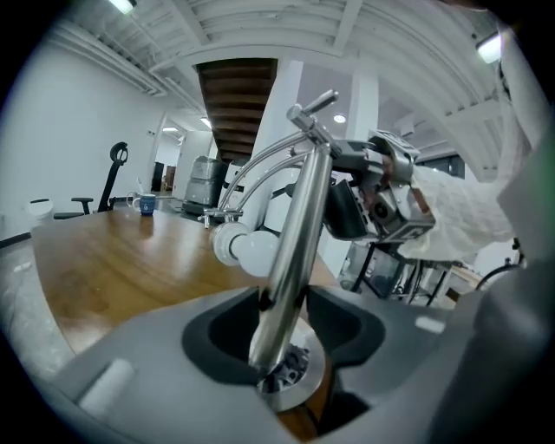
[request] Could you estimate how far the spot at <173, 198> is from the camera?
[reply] 283cm
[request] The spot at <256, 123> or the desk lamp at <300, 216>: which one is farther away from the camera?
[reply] the spot at <256, 123>
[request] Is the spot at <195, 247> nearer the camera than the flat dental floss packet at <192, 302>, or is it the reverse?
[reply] I don't see the flat dental floss packet anywhere in the frame.
